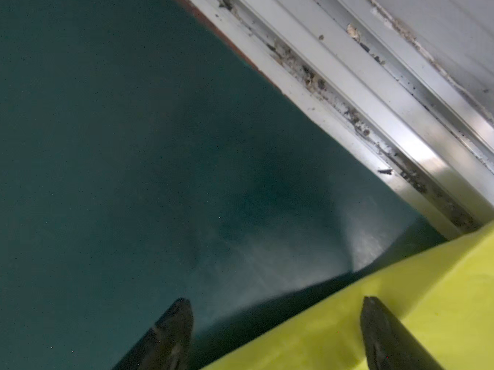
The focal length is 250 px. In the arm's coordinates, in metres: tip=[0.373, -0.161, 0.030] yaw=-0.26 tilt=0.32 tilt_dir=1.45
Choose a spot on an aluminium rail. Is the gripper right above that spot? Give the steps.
Aluminium rail: pixel (390, 111)
Where the gripper would land: (281, 286)
Offset right in the image: about 0.047 m
Offset up in the image: about 0.075 m
Image right, in the arm's axes = (cos(yaw), sin(yaw)) = (cos(-0.26), sin(-0.26)) = (0.966, -0.257)
Image up, in the arm's axes = (-sin(yaw), cos(yaw)) = (0.257, 0.966)
Move = offset right * image right + offset up * image up = 0.047 * (0.966, -0.257) + 0.075 * (0.257, 0.966) = (0.065, 0.060) m
Target = tip + move = (0.373, -0.161) + (0.065, 0.060) = (0.438, -0.101) m
Length of the move = sqrt(0.065^2 + 0.060^2) = 0.088 m
Lined up (within 0.02 m)? 0.088 >= 0.02, so no
